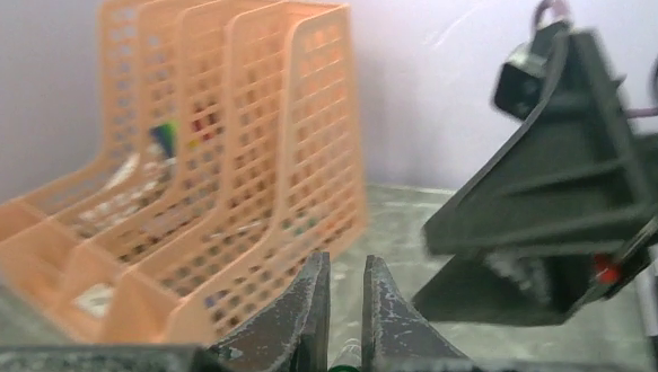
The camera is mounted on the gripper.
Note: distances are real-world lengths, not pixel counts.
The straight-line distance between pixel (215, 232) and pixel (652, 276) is 0.471 m.
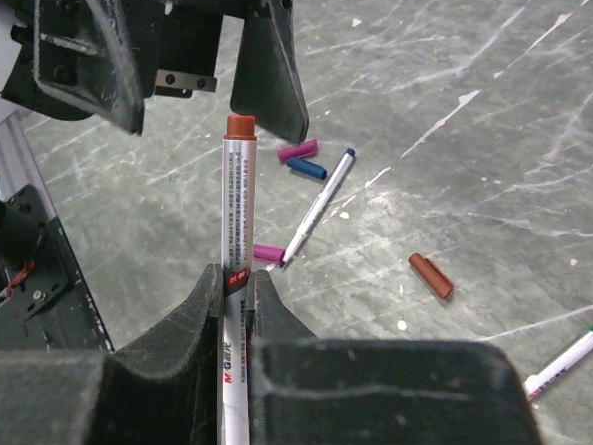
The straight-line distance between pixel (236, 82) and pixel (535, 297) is 0.261 m.
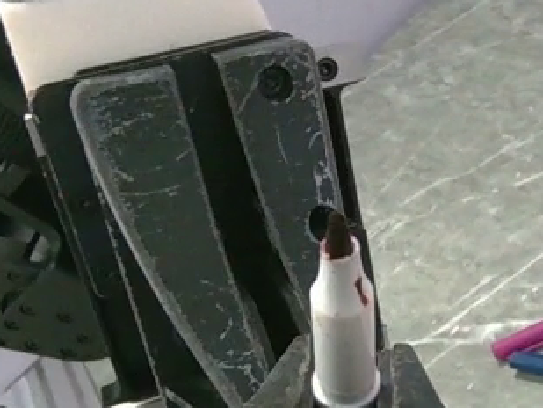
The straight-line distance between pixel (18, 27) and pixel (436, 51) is 0.633 m.
